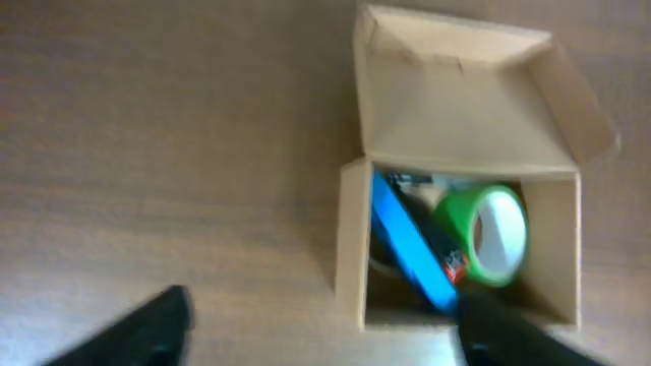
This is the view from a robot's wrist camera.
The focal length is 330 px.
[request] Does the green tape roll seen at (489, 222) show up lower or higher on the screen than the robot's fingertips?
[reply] higher
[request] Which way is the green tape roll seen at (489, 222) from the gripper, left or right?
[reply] right
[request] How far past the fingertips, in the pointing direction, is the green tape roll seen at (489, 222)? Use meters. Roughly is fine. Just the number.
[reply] 0.23
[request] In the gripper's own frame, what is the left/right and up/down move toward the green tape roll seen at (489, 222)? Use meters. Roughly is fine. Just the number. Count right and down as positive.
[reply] [0.18, 0.12]
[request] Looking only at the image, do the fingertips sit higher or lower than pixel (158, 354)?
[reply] higher
